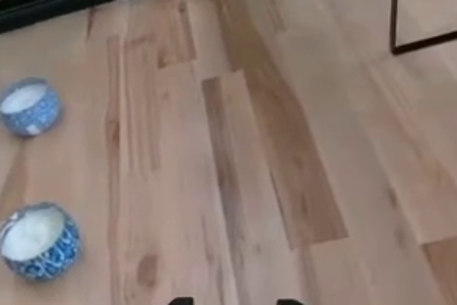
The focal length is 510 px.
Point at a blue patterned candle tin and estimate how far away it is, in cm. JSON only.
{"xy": [40, 235], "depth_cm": 39.9}
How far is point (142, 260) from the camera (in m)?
0.404
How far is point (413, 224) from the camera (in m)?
0.367
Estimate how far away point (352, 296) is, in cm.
34.5
